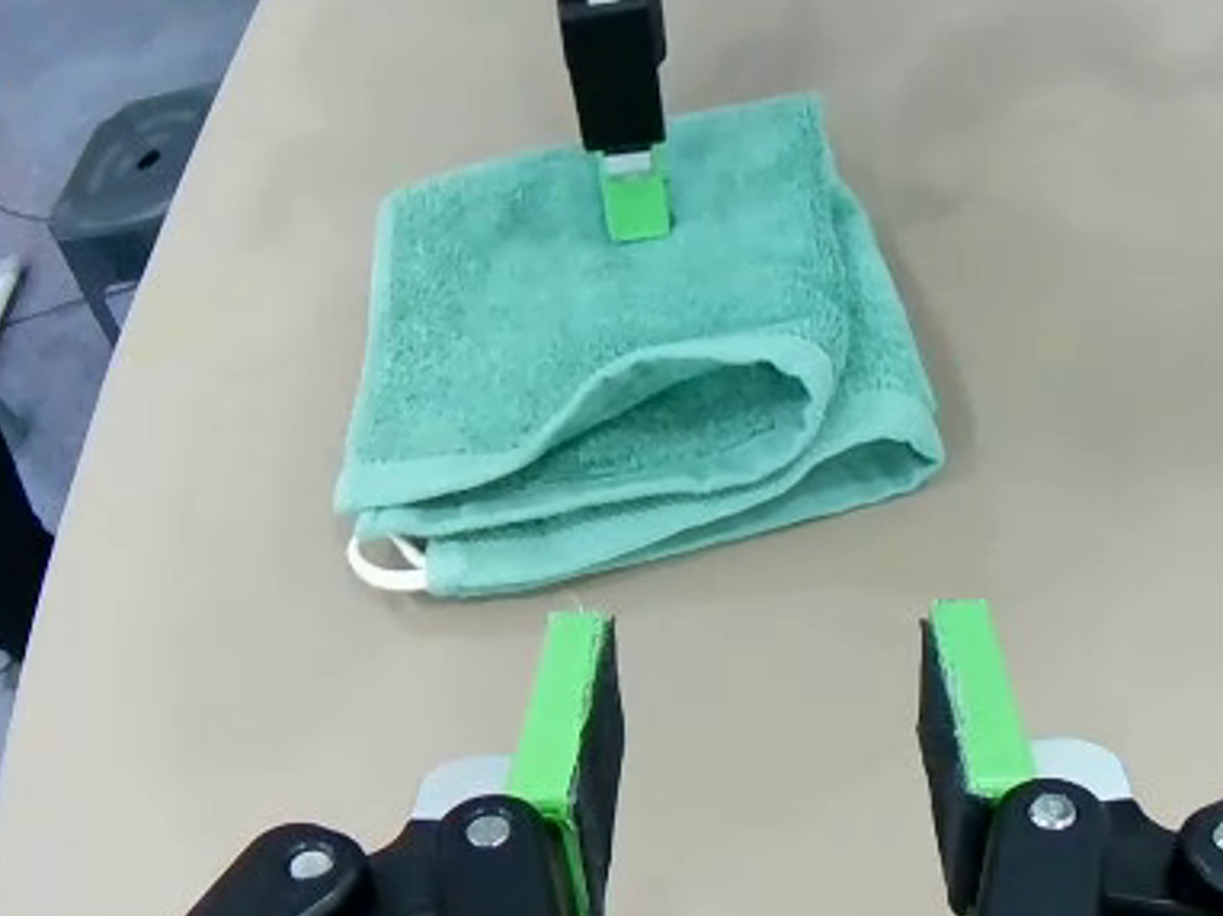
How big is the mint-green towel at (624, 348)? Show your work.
Physical size ≈ 18.8 cm
Edge pixels: (352, 413), (891, 285)
Size in the image = √((891 − 352)² + (413 − 285)²) = 554 px
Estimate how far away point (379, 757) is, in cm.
32.2
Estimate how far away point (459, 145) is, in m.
0.490
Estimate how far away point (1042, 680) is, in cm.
31.2
